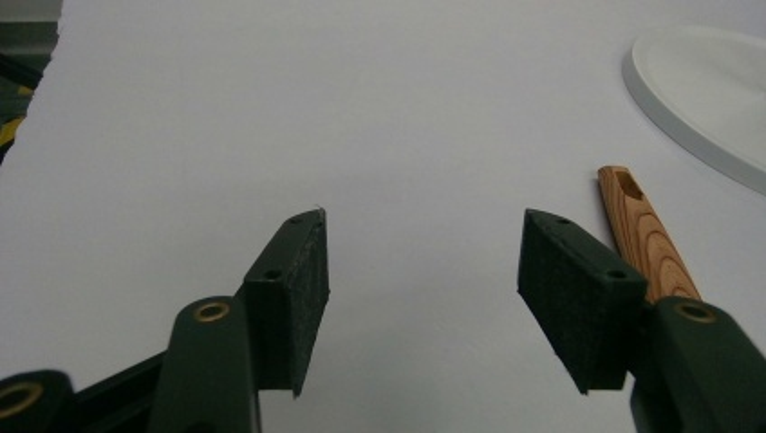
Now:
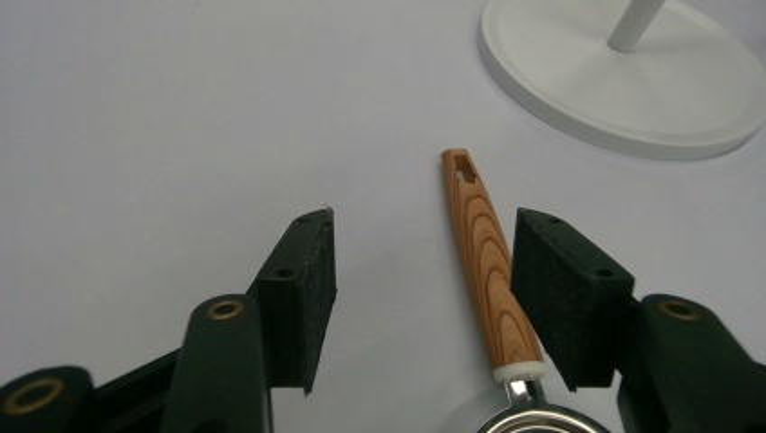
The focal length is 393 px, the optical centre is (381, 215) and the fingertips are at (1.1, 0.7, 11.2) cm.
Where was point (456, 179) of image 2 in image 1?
[620, 195]
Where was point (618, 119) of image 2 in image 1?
out of view
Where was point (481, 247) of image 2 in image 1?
[659, 264]
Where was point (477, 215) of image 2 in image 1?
[651, 232]
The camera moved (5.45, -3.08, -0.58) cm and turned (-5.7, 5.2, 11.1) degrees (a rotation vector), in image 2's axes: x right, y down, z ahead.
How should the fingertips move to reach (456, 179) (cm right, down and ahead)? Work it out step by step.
Same point in image 1: (620, 195)
Lens distortion: small
With the camera's turn undone = (620, 195) rotated by (5.7, -5.2, -11.1) degrees = (565, 117)
Disparity in x = 565 - 456 = 109 px
Pixels from centre = 565 - 381 = 184 px
Depth = (focal length × move right - pixels from centre × move ahead) / disparity = (393 × 5.45 - 184 × (-0.58)) / 109 = (2141.85 - (-106.72)) / 109 = 2248.57 / 109 = 20.6 cm
Right of the camera = (x - centre x) × depth / focal length = (456 - 381) × 20.6 / 393 = 3.9 cm
Down from the camera = (y - centre y) × depth / focal length = (179 - 215) × 20.6 / 393 = -1.9 cm
From the fingertips = (right, down, depth) - fingertips = (3.9, -1.9, 20.6) - (1.1, 0.7, 11.2) = (2.8, -2.6, 9.4) cm
Between the fingers? no
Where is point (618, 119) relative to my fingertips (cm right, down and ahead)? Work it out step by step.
Same point in image 1: out of view, so can't triangulate
Depth ≈ 24.2 cm
Right of the camera ≈ 14.8 cm
Down from the camera ≈ -6.0 cm
From the fingertips = (right, down, depth) - fingertips = (14.8, -6.0, 24.2) - (1.1, 0.7, 11.2) = (13.7, -6.7, 13.0) cm
Between the fingers? no
